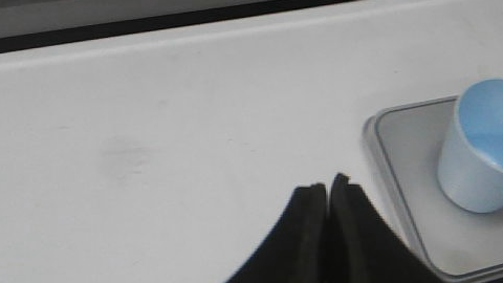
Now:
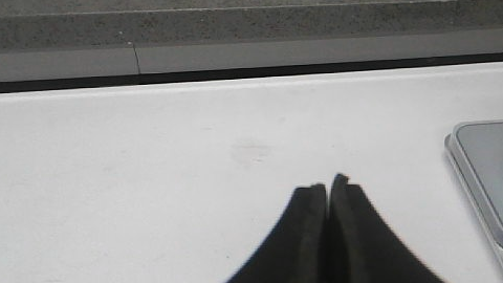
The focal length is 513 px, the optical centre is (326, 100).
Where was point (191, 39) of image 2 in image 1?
[11, 5]
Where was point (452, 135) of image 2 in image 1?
[372, 124]
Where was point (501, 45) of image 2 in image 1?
out of view
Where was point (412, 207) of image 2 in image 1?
hidden
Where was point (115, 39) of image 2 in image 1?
out of view
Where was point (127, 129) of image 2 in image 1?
out of view
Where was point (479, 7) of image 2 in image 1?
out of view
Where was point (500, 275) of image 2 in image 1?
out of view
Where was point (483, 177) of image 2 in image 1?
[405, 190]
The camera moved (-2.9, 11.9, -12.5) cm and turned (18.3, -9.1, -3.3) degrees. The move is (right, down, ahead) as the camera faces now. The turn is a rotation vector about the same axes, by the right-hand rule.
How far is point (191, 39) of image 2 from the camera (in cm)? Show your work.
Same point in image 1: (11, 5)
Lens distortion: small
With the camera's turn undone = (11, 5) rotated by (-18.3, 9.1, 3.3) degrees = (118, 157)
Disparity in y = 157 - 39 = 118 px
Pixels from centre = 157 - 100 = 57 px
Depth = (focal length × move down - pixels from centre × move ahead) / disparity = (513 × 11.9 - 57 × (-12.5)) / 118 = (6104.7 - (-712.5)) / 118 = 6817.2 / 118 = 57.8 cm
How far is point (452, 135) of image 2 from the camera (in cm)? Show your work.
Same point in image 1: (372, 124)
Lens distortion: small
With the camera's turn undone = (372, 124) rotated by (-18.3, 9.1, 3.3) degrees = (456, 306)
Disparity in y = 306 - 135 = 171 px
Pixels from centre = 306 - 100 = 206 px
Depth = (focal length × move down - pixels from centre × move ahead) / disparity = (513 × 11.9 - 206 × (-12.5)) / 171 = (6104.7 - (-2575)) / 171 = 8679.7 / 171 = 50.8 cm
